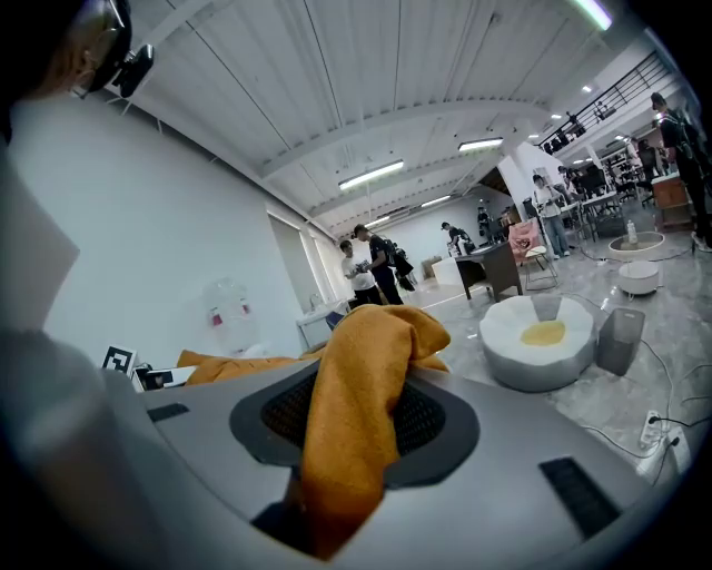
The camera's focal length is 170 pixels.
[request] How much is the distance from point (413, 141) to point (356, 135) in meters?
[reply] 1.35 meters
[request] Estimate the real-world distance between point (209, 234) and point (435, 198). Answer in meters.
[reply] 5.37 meters
[request] Estimate, in the real 3D scene, the distance from point (434, 265) to point (235, 231). Answer in meters.
[reply] 4.54 meters
[request] Find the depth of point (434, 265). Answer in meters.
[reply] 4.47 meters
[request] how about point (209, 234), is it farther than 0.7 meters from the camera
Write 1 for yes and 0 for no.
[reply] 1
[request] Can you see whether point (412, 204) or point (413, 141) is farther from the camera?
[reply] point (412, 204)
[request] How big is the depth gap between point (356, 135) and point (235, 231) in meters?
[reply] 0.28 meters
